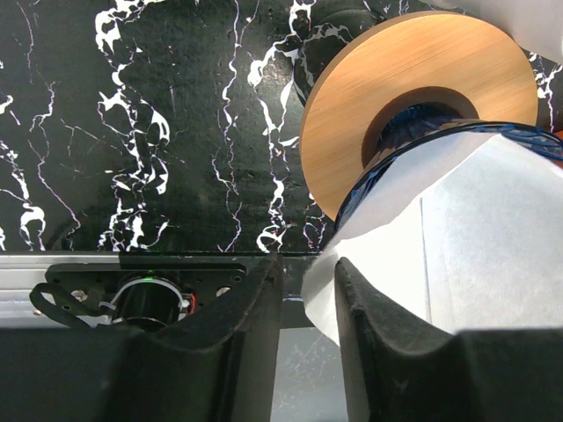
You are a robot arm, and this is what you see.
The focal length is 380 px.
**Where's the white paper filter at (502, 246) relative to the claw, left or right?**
right

